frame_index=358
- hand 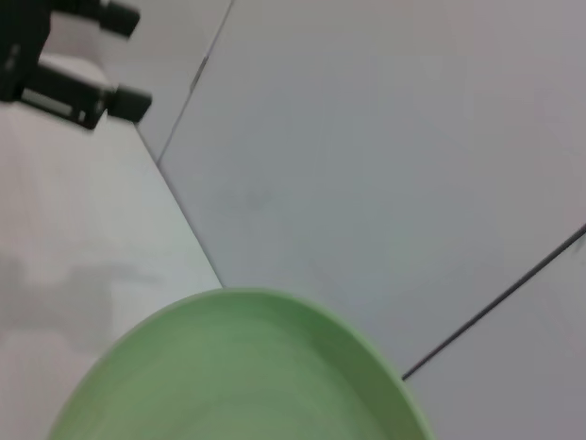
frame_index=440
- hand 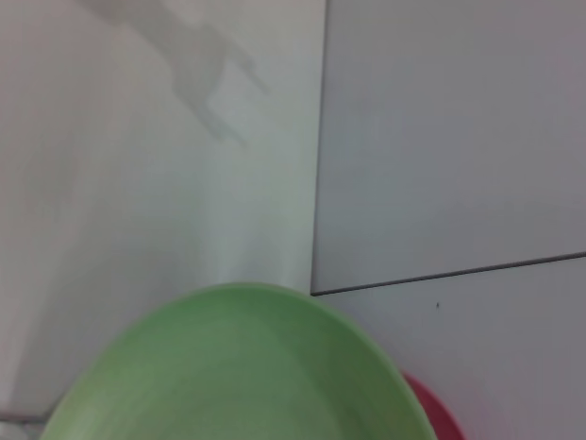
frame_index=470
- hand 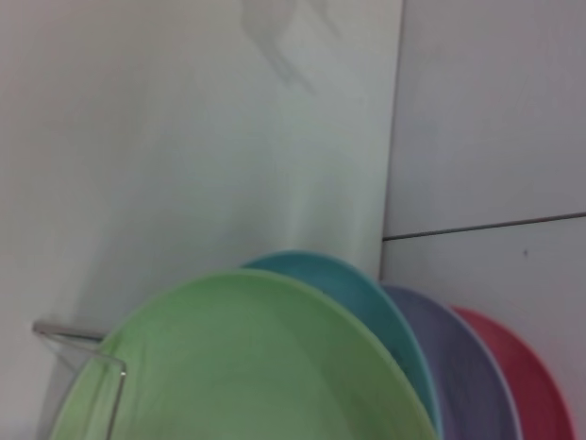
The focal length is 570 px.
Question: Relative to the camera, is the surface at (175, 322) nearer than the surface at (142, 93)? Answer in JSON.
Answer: {"value": true}

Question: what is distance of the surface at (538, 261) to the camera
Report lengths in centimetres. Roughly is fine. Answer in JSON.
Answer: {"value_cm": 44}

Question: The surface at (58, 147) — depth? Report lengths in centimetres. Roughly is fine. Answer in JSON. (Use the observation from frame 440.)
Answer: {"value_cm": 39}

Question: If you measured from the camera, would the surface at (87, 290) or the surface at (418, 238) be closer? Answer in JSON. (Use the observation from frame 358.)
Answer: {"value": "surface at (418, 238)"}

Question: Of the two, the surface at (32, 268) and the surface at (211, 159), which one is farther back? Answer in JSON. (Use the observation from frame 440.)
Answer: {"value": "surface at (211, 159)"}

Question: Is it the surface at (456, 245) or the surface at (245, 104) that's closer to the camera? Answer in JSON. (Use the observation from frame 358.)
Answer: {"value": "surface at (456, 245)"}

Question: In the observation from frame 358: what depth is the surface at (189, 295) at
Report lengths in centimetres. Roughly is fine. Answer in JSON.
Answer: {"value_cm": 61}

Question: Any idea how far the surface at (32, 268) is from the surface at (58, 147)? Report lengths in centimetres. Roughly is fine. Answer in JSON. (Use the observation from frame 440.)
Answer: {"value_cm": 8}

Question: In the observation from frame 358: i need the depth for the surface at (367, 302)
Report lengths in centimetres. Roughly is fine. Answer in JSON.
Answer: {"value_cm": 49}

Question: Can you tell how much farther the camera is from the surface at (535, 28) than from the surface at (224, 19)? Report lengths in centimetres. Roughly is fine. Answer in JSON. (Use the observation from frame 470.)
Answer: {"value_cm": 7}

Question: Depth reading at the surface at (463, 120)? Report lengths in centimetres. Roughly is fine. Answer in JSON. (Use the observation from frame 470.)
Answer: {"value_cm": 52}

